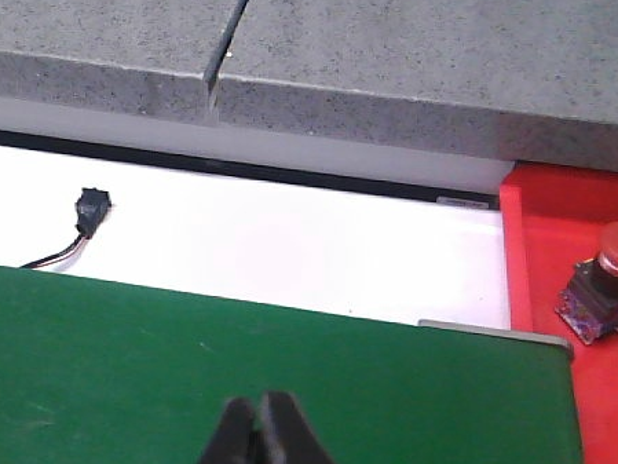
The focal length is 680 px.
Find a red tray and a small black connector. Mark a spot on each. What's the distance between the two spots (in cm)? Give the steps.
Red tray: pixel (555, 207), depth ~ 49.6 cm
Small black connector: pixel (94, 204), depth ~ 49.7 cm
Difference across the image ~ 33.6 cm
Depth difference = 49.7 - 49.6 = 0.1 cm
Straight-line distance = sqrt(difference across the image**2 + depth difference**2) = sqrt(33.6**2 + 0.1**2) = 33.6 cm
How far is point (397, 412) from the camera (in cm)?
32.2
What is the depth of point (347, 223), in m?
0.503
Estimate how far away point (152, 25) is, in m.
0.508
